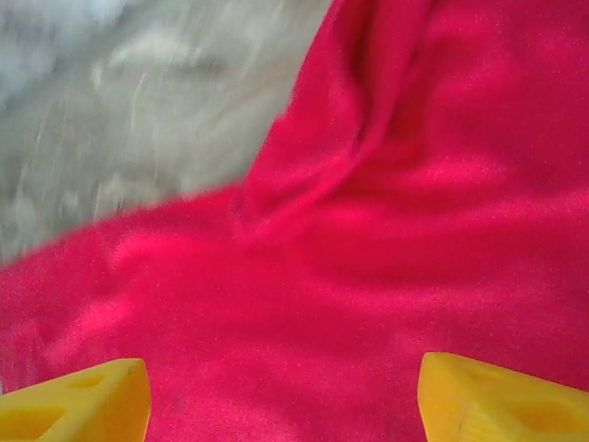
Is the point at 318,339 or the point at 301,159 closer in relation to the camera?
the point at 301,159

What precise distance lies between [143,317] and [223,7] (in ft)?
0.73

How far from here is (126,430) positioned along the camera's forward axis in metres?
0.08

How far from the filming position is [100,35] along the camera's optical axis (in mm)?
346

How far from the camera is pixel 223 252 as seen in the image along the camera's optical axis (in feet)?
0.88

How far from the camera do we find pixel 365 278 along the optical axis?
8.45 inches

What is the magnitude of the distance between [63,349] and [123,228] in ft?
0.44

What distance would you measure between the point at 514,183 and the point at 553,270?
3.5cm

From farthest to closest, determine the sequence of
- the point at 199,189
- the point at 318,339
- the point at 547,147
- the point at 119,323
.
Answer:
the point at 119,323
the point at 199,189
the point at 318,339
the point at 547,147

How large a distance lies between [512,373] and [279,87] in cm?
19.6

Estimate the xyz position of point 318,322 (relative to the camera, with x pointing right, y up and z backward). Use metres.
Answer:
(0.013, -0.053, -0.233)

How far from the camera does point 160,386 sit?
0.984 ft

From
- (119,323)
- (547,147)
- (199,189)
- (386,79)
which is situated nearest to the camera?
(547,147)

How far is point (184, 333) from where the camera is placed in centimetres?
29.7

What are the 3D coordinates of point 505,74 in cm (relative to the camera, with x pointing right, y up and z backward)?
(8.4, 5.8, -17.5)

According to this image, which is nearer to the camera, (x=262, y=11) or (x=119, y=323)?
(x=262, y=11)

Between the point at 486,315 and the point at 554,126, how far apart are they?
7.8 centimetres

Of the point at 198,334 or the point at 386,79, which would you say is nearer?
the point at 386,79

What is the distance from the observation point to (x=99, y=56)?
34.6cm

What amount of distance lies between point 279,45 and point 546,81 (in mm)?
135

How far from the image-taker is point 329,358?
0.23 metres

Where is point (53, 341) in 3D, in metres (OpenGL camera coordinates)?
(-0.220, -0.110, -0.392)

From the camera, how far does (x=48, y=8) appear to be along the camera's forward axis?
318 mm
